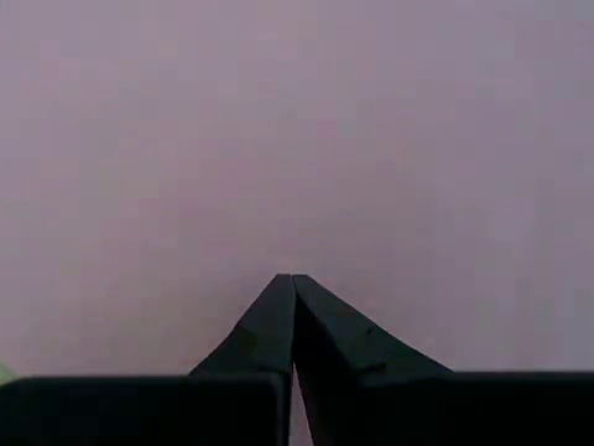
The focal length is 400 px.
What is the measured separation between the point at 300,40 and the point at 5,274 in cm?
9.8

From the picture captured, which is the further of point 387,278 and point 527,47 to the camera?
point 527,47

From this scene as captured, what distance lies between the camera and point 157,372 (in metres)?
0.086

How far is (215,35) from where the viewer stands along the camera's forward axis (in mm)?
112

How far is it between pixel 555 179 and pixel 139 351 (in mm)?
111

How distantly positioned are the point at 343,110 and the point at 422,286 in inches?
1.96

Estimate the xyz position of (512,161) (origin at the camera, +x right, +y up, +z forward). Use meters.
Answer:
(0.056, 0.016, 0.109)

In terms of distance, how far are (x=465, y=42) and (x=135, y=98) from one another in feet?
0.310

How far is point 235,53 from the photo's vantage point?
0.111 m

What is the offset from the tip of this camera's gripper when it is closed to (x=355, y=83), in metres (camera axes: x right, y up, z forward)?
(0.016, 0.059, 0.002)

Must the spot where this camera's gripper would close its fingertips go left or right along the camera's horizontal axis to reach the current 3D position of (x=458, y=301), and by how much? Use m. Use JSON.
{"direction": "right", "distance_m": 0.038}

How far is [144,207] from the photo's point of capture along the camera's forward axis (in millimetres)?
96

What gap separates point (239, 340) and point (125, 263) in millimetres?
40

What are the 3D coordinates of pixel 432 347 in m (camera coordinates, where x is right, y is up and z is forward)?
(0.031, -0.028, 0.094)

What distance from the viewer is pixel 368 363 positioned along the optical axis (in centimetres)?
6.3

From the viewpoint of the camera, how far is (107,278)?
90mm

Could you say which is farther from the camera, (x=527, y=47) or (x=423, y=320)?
(x=527, y=47)

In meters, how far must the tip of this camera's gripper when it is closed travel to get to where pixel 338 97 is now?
0.055

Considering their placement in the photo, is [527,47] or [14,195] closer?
[14,195]

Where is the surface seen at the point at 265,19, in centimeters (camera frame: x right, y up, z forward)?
(-0.9, 5.9, 11.6)

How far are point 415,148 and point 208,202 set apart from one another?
5.5 centimetres

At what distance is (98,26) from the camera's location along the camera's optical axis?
110 millimetres

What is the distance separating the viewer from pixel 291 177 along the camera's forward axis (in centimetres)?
10.2

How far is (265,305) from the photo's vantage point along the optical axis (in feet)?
0.281
